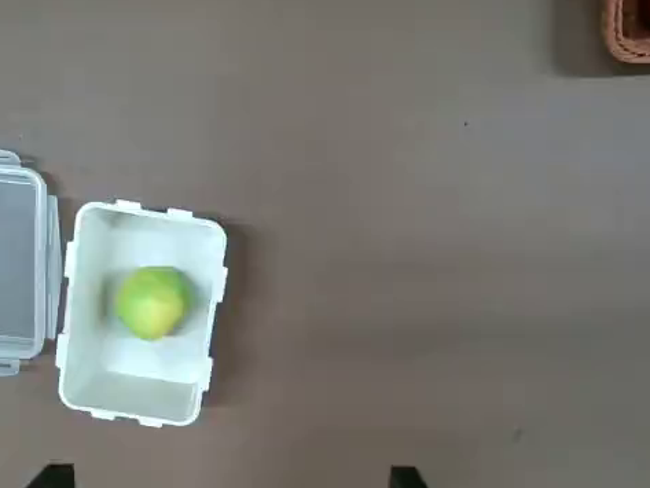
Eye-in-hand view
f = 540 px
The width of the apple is 8.5 centimetres.
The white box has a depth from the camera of 57.0 centimetres.
